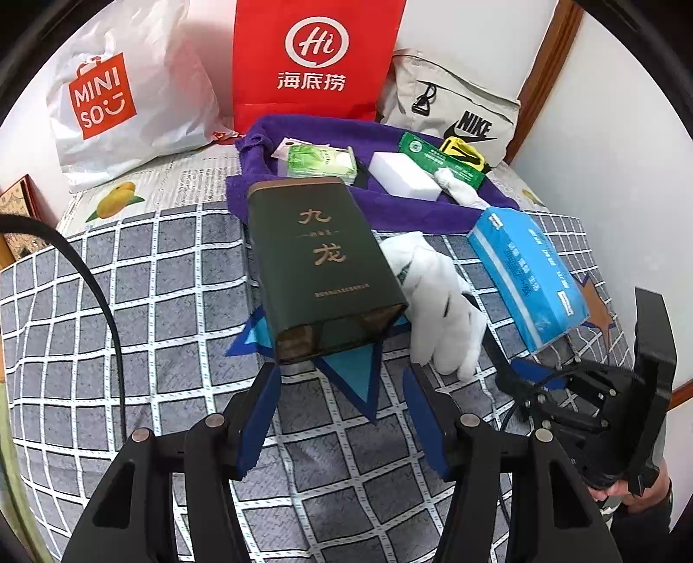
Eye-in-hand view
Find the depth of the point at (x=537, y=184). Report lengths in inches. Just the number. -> 22.2
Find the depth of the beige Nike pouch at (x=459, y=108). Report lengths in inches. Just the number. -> 13.5
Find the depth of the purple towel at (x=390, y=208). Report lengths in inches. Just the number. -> 9.3
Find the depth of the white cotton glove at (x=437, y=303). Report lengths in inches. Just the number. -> 7.2
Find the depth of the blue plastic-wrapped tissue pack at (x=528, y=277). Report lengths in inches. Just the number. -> 8.4
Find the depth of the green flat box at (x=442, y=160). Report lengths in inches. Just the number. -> 12.2
